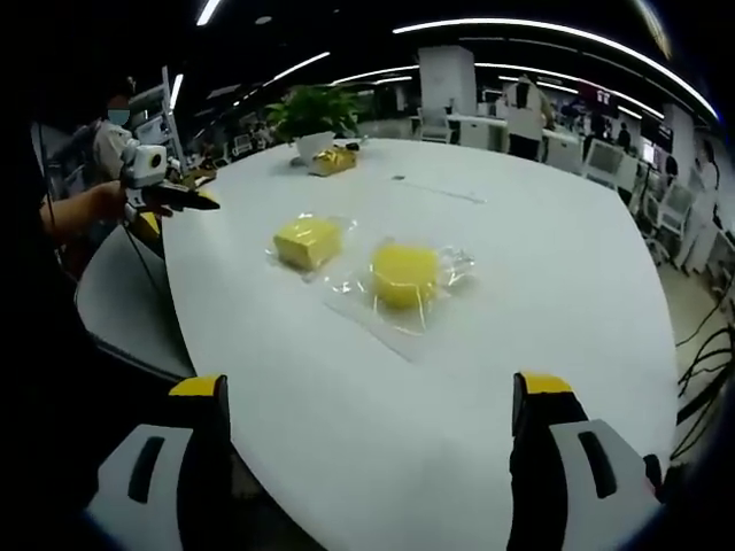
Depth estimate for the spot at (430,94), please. 161.1 inches
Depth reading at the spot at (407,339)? 9.3 inches
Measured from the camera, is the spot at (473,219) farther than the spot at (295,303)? Yes
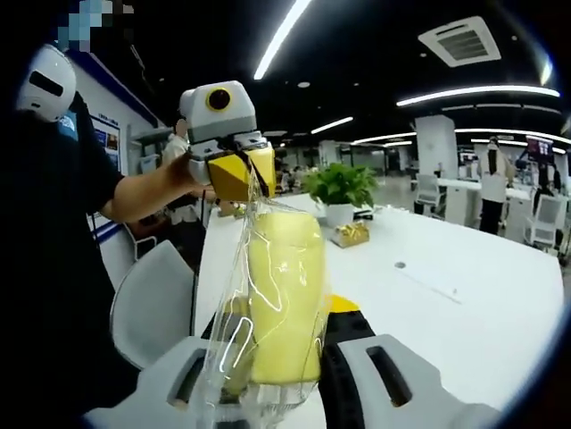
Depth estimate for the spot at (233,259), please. 27.3 inches
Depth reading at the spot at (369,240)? 28.3 inches
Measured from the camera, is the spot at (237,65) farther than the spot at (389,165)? No
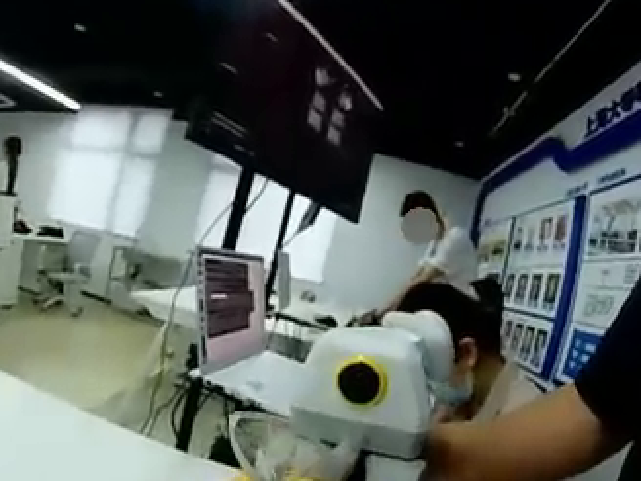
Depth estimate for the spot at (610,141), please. 73.0 inches
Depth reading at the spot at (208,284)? 30.2 inches
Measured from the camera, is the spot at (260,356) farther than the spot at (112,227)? No
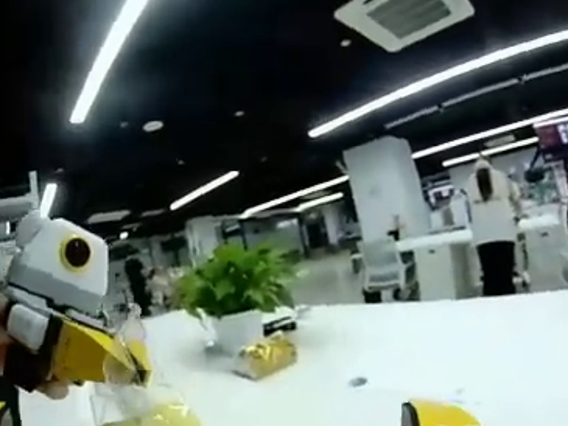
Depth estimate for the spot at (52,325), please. 5.2 inches
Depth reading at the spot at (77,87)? 93.1 inches
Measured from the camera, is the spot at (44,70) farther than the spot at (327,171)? No
